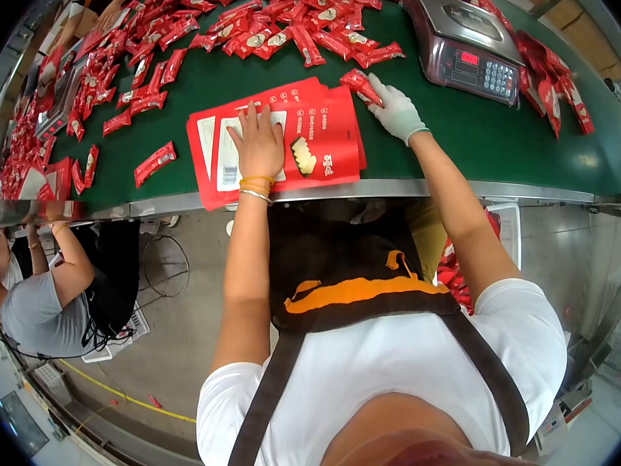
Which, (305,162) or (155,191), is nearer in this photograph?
(305,162)

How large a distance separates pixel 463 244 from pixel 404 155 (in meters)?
0.227

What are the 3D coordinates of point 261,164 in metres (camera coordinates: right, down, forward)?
(-0.081, -0.113, 0.376)

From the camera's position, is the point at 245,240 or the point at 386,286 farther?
the point at 245,240

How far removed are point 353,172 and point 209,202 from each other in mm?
284

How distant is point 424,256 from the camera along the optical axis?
558mm

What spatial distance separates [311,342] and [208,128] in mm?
445

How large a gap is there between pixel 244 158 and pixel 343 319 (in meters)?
0.314

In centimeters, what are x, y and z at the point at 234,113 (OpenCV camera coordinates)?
(-16.3, -25.3, 44.3)

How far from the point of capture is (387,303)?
0.831ft

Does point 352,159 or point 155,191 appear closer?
point 352,159

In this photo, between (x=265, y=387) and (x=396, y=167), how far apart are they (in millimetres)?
451

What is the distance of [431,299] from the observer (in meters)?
0.240

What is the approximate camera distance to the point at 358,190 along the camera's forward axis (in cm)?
48.1

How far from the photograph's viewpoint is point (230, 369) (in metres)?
0.241

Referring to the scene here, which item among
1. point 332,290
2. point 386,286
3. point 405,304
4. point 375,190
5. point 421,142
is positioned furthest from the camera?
point 375,190

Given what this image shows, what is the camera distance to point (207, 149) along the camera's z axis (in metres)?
0.434

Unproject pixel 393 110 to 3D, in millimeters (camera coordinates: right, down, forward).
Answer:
(151, -227, 381)

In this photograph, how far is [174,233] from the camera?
1139mm

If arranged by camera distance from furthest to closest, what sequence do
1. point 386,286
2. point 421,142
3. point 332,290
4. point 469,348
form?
point 421,142 → point 332,290 → point 386,286 → point 469,348

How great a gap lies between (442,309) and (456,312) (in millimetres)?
17

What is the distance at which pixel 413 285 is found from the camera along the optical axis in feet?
0.892

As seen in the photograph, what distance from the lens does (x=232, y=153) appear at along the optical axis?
0.451 m
